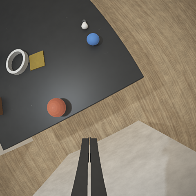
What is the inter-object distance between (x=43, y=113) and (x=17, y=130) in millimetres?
134

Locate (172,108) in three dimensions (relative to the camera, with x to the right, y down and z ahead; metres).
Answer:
(0.598, 0.080, 0.952)

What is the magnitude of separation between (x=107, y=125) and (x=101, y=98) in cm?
63.2

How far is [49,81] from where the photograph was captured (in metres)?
0.410

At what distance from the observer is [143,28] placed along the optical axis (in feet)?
3.277

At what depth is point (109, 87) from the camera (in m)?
0.394

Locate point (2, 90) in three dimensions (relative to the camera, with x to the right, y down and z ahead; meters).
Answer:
(-0.375, -0.030, 0.427)

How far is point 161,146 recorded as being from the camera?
40.4cm

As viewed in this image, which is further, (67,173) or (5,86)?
(67,173)

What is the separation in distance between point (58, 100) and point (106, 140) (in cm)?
63.8

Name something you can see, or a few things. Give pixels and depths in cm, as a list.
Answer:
- tile (36, 60): 41.3 cm
- ball (92, 39): 36.7 cm
- bulb (84, 25): 38.8 cm

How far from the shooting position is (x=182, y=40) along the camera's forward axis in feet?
3.165

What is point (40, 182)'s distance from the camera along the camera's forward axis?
1.009 m

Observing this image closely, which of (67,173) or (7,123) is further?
(67,173)

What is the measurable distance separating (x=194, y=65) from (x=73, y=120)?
3.828 feet

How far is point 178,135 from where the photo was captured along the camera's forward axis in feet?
3.070

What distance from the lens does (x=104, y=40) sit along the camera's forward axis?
15.83 inches

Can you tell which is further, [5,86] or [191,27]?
[191,27]
